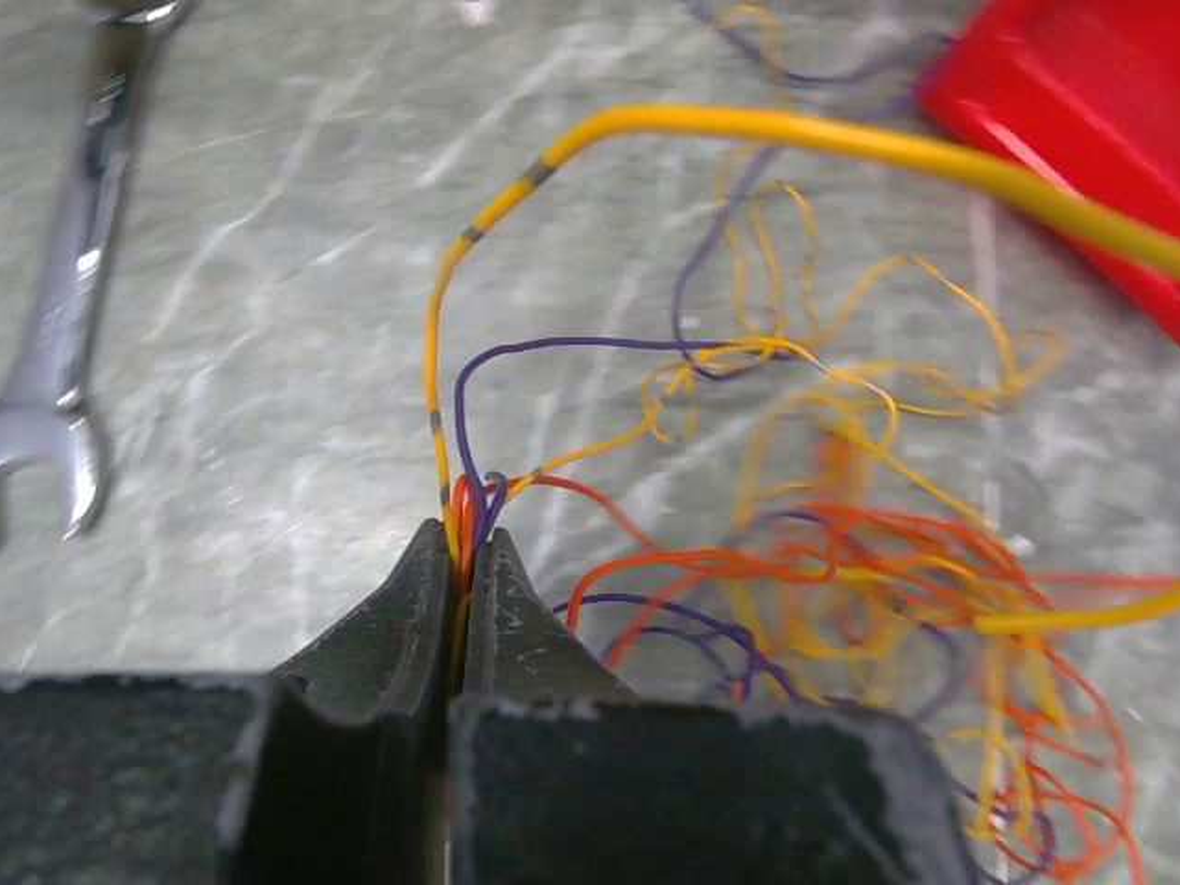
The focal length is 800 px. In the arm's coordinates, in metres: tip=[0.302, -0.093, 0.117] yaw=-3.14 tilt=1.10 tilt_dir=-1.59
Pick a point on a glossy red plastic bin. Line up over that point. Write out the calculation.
Glossy red plastic bin: pixel (1125, 93)
Spot straight below the gripper: (474, 571)
Offset right in the picture: about 0.226 m
Offset up in the picture: about 0.168 m
Picture right, in the arm's axes = (cos(yaw), sin(yaw)) = (cos(-3.14), sin(-3.14)) = (-1.000, -0.002)
Picture up, in the arm's axes = (-sin(yaw), cos(yaw)) = (0.002, -1.000)
Move = offset right * picture right + offset up * picture up = 0.226 * (-1.000, -0.002) + 0.168 * (0.002, -1.000) = (-0.226, -0.168) m
Goal = tip + move = (0.302, -0.093) + (-0.226, -0.168) = (0.076, -0.261) m
Length of the move = sqrt((-0.226)^2 + (-0.168)^2) = 0.282 m
Lined up to begin with (within 0.02 m)? 0.282 >= 0.02, so no
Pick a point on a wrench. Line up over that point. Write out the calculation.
Wrench: pixel (34, 428)
Spot straight below the gripper: (474, 571)
Offset right in the picture: about -0.141 m
Offset up in the picture: about 0.042 m
Picture right, in the arm's axes = (cos(yaw), sin(yaw)) = (cos(-3.14), sin(-3.14)) = (-1.000, -0.002)
Picture up, in the arm's axes = (-sin(yaw), cos(yaw)) = (0.002, -1.000)
Move = offset right * picture right + offset up * picture up = -0.141 * (-1.000, -0.002) + 0.042 * (0.002, -1.000) = (0.141, -0.042) m
Goal = tip + move = (0.302, -0.093) + (0.141, -0.042) = (0.443, -0.135) m
Length of the move = sqrt(0.141^2 + (-0.042)^2) = 0.147 m
Lined up to begin with (within 0.02 m)? 0.147 >= 0.02, so no
